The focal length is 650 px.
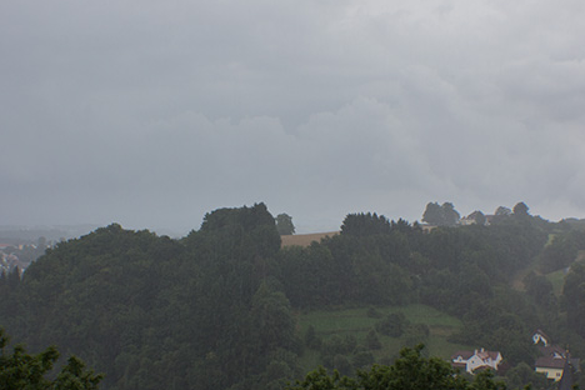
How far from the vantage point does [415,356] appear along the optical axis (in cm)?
2054

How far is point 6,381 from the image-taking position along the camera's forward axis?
14.7 metres

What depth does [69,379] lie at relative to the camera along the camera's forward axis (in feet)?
50.3

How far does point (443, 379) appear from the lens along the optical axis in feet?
67.2

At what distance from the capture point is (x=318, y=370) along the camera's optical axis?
2177 centimetres

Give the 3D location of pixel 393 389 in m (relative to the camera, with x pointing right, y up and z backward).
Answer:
(3.21, -6.22, -20.33)

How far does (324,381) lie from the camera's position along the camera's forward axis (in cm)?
2064

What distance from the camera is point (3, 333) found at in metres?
17.3

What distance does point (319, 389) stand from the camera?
20.3 m

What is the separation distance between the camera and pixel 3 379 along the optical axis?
14665 mm
